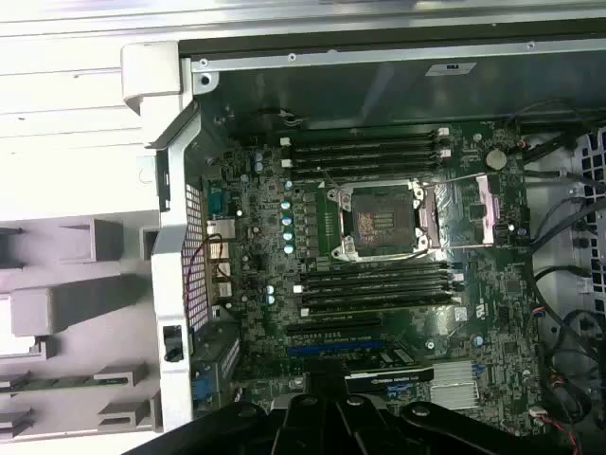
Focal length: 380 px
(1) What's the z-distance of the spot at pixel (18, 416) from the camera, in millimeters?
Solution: 346
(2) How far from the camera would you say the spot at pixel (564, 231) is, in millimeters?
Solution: 377
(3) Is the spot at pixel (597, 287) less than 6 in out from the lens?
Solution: no
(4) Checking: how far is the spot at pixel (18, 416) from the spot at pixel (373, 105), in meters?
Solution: 0.428
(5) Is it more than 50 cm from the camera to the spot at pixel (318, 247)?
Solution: no
